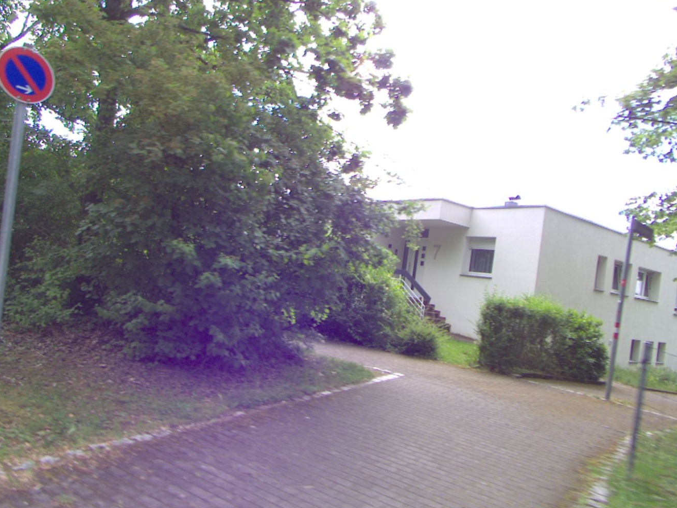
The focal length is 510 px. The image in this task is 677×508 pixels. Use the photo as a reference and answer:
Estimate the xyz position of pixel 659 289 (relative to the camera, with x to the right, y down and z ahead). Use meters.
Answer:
(12.29, 1.34, 19.97)

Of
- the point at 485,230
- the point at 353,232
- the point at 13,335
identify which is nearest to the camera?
the point at 13,335

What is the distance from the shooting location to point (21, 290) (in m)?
7.92

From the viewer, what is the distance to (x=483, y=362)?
9.88 meters

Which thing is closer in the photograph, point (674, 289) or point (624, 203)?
point (624, 203)

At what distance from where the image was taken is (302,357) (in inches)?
297

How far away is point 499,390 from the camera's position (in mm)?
7753

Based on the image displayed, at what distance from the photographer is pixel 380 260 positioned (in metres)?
8.02

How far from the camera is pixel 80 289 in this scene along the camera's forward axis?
7.65 metres

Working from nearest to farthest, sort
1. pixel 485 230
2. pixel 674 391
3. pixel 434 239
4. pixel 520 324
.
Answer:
pixel 520 324
pixel 674 391
pixel 485 230
pixel 434 239

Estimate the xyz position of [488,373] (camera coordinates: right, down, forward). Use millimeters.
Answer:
(2717, 2087, 9242)

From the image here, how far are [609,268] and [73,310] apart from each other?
1624cm

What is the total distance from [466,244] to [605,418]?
1014 cm

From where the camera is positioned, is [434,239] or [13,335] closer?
[13,335]

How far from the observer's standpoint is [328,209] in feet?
22.6

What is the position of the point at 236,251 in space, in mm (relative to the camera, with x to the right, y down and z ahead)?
(-1137, -25, 5584)

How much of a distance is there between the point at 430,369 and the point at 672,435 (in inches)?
140

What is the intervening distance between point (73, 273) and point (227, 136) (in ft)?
10.3

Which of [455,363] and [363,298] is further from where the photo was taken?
[363,298]

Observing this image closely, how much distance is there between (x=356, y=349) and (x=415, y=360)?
4.15ft

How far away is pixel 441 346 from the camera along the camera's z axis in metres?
10.8

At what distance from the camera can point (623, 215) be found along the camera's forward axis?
1291cm

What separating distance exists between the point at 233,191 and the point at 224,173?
518 millimetres
